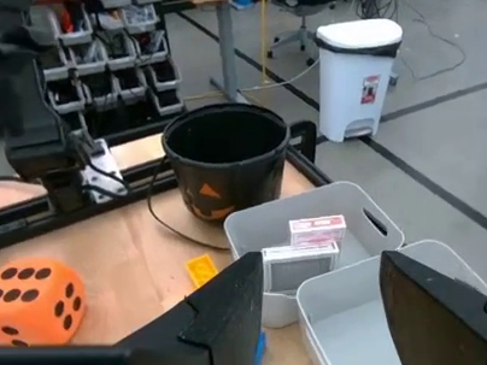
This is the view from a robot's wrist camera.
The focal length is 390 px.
(1) If we want the gripper farther from the orange die, do we nudge it right or left?
Solution: Right.
(2) Does the grey bin at (254, 225) have to be pushed rightward to align with the gripper, assuming the gripper remains in place?
Solution: Yes.
(3) To get to the orange die, does the grey bin at (254, 225) need to travel up or down in the frame?
Solution: Down.
